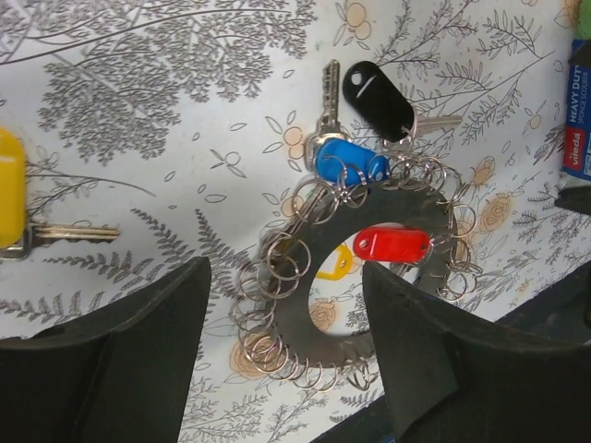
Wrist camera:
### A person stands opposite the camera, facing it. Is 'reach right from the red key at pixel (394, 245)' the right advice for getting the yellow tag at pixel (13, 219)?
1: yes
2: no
1

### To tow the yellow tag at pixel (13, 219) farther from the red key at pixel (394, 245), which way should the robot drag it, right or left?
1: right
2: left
2

